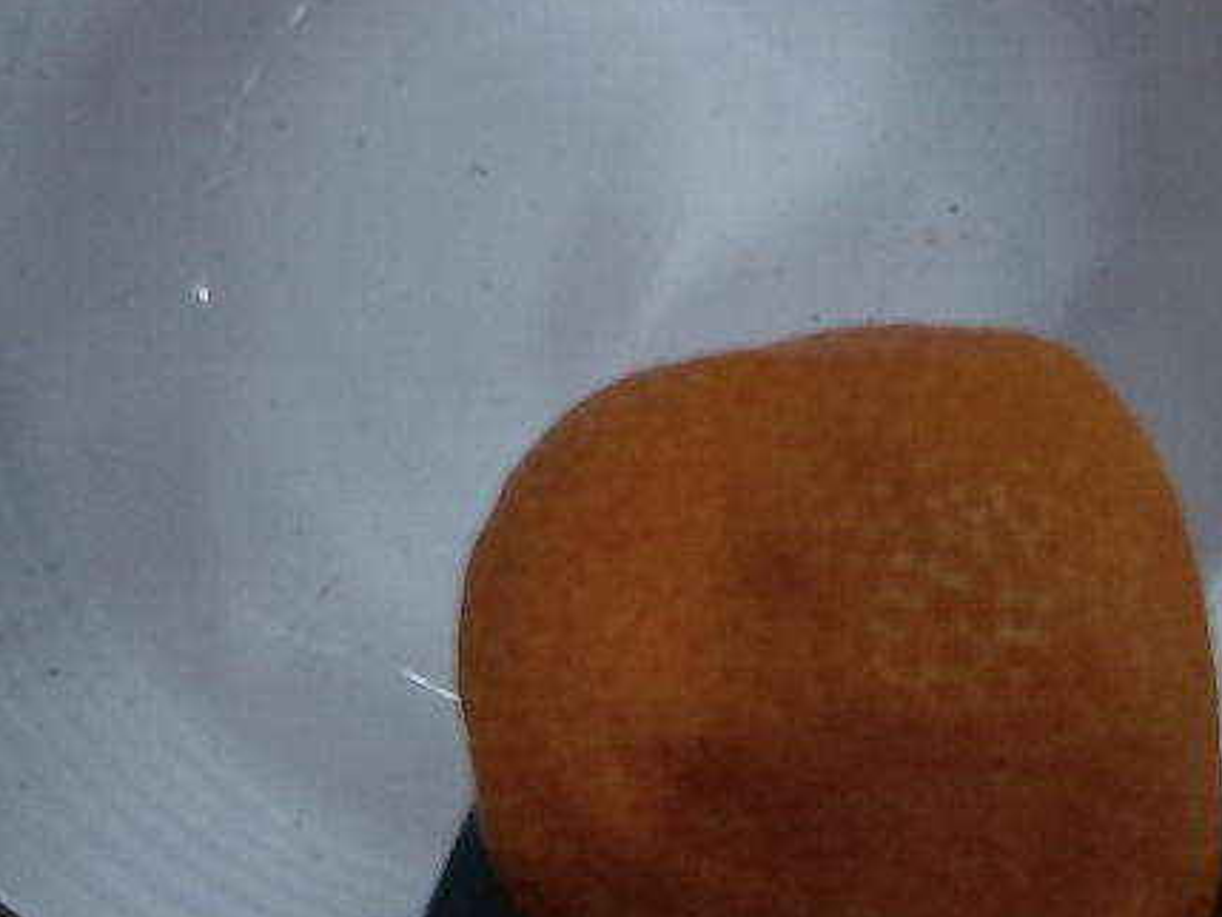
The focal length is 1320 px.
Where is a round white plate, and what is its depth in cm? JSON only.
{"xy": [343, 66], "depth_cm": 16.1}
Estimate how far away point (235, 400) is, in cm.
16.8
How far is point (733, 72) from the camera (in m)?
0.18
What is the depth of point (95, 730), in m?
0.16
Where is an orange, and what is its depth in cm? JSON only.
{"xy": [836, 659], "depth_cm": 11.5}
